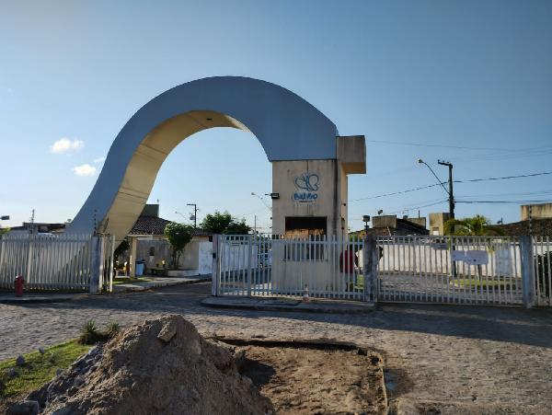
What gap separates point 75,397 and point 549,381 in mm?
5237

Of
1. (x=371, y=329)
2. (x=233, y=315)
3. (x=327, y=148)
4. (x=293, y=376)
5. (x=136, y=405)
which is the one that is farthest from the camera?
(x=327, y=148)

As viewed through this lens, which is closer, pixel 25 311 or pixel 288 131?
pixel 25 311

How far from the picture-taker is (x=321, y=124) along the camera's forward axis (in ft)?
47.0

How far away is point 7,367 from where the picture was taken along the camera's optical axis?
5.13 m

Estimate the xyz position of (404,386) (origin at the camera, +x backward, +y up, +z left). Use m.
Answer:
(-4.81, -2.06, -1.48)

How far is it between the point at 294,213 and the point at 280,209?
0.55 meters

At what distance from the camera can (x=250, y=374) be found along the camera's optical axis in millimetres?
5309

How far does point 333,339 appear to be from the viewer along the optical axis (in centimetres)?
738

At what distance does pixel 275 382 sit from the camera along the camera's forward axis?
196 inches

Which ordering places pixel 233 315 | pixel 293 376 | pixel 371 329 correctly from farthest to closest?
pixel 233 315 → pixel 371 329 → pixel 293 376

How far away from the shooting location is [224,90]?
15.2 metres

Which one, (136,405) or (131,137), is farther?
(131,137)

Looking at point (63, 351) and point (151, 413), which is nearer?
point (151, 413)

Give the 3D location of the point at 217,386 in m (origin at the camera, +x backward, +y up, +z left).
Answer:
(-3.72, -1.60, 0.52)

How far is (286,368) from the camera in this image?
18.1 ft

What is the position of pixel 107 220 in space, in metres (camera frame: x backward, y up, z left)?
(-16.05, -0.49, 6.49)

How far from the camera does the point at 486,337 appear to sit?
7715 mm

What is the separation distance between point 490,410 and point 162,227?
36371mm

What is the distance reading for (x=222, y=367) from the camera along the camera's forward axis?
431cm

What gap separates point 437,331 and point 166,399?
21.2ft

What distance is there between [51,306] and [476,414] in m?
11.3

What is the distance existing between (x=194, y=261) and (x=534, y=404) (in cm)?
2477
